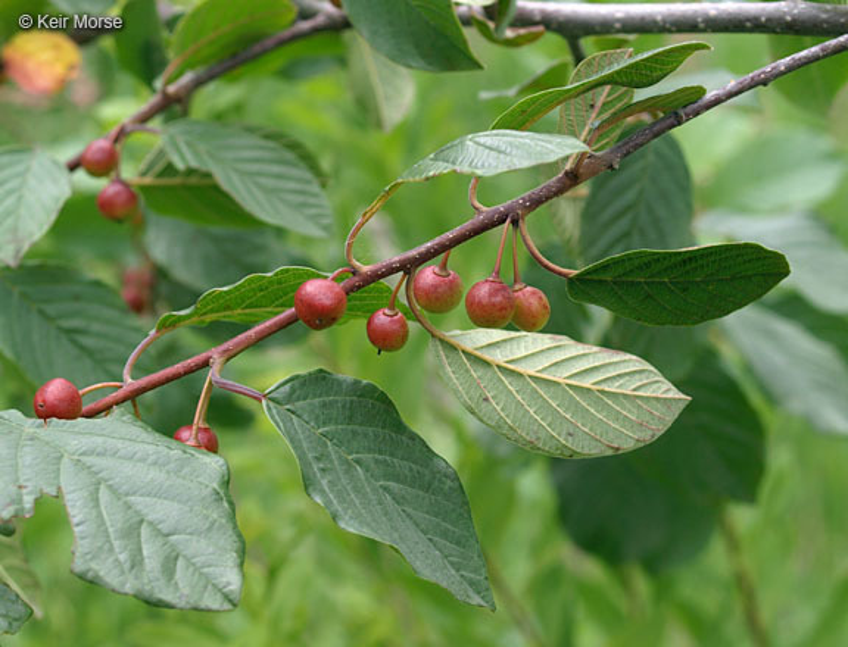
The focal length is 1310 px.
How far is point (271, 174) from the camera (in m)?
0.287
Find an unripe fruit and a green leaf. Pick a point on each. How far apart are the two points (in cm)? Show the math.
Unripe fruit: pixel (320, 303), depth ~ 20.0 cm
Green leaf: pixel (557, 391), depth ~ 20.0 cm
Gap in the image plane ~ 3.8 cm
Depth gap = 20.0 - 20.0 = 0.0 cm
Straight-line distance = sqrt(gap in the image plane**2 + depth gap**2) = sqrt(3.8**2 + 0.0**2) = 3.8 cm
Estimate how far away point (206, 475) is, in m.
0.191
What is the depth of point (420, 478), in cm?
20.8
